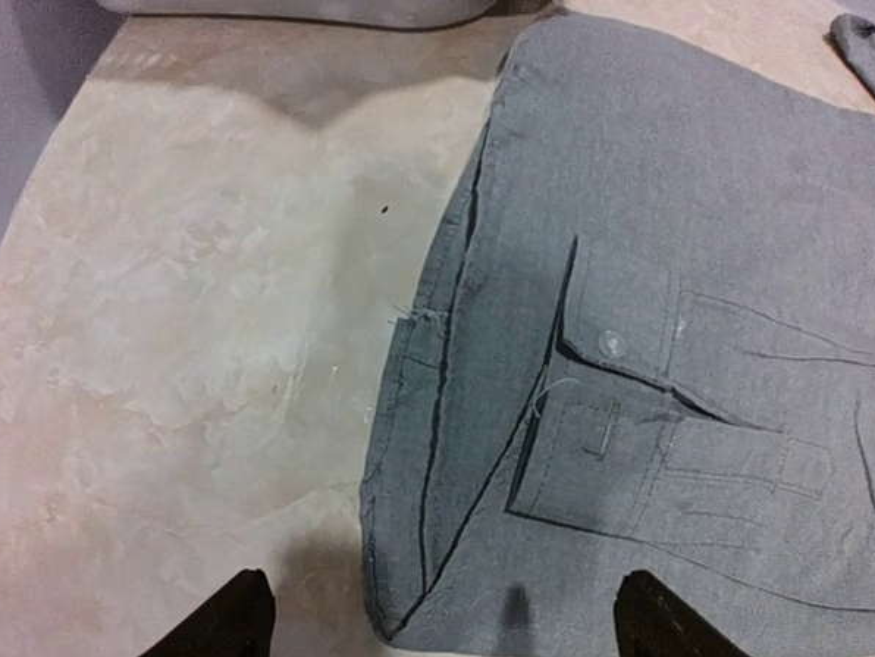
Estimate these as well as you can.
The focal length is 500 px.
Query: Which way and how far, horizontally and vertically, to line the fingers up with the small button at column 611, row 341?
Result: 0.068 m to the right, 0.006 m up.
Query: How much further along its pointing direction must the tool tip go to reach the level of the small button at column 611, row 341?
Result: 0.116 m.
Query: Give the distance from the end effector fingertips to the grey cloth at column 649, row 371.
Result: 0.137 m.
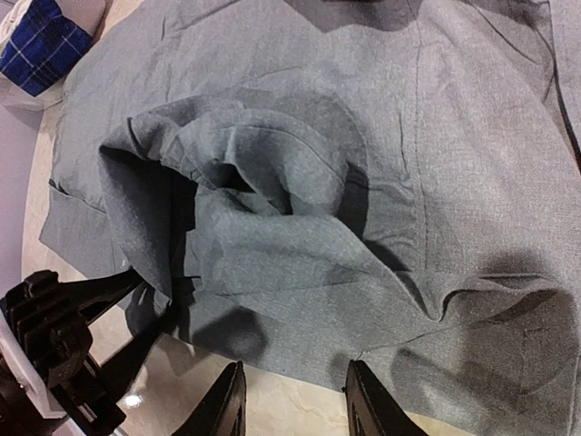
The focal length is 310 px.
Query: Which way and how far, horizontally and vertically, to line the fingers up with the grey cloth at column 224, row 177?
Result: 0.034 m to the left, 0.042 m up.
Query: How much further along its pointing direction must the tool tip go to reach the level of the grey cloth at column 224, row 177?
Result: 0.080 m.
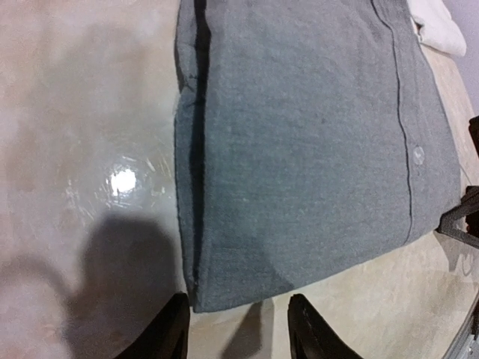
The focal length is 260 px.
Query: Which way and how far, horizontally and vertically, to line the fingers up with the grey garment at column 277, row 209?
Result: 0.017 m to the right, 0.025 m up.
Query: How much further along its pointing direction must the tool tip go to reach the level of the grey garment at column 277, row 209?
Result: 0.035 m.
